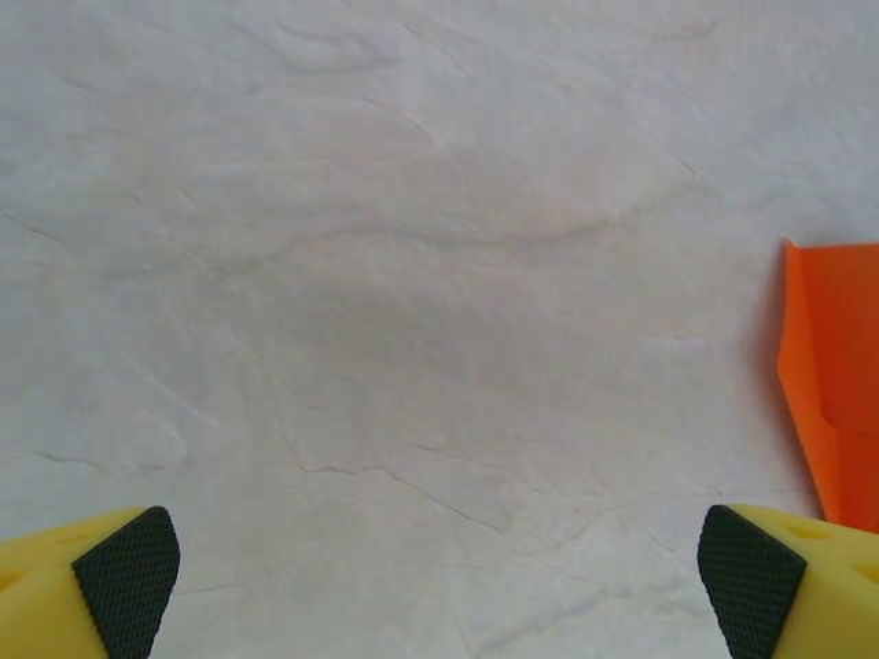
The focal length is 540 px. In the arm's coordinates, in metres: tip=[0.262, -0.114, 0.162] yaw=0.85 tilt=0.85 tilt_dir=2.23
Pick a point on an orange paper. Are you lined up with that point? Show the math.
Orange paper: pixel (828, 360)
Spot straight below the gripper: (358, 539)
Gap right in the image ≈ 0.248 m
Gap up in the image ≈ 0.089 m
Image right, in the arm's axes = (cos(yaw), sin(yaw)) = (cos(0.85), sin(0.85)) = (0.660, 0.751)
Image up, in the arm's axes = (-sin(yaw), cos(yaw)) = (-0.751, 0.660)
Move = gap right × image right + gap up × image up = 0.248 × (0.660, 0.751) + 0.089 × (-0.751, 0.660) = (0.097, 0.245) m
Target = tip + move = (0.262, -0.114) + (0.097, 0.245) = (0.359, 0.131) m
Distance to move = √(0.097² + 0.245²) = 0.264 m
Lined up (within 0.02 m)? 0.264 ≥ 0.02, so no
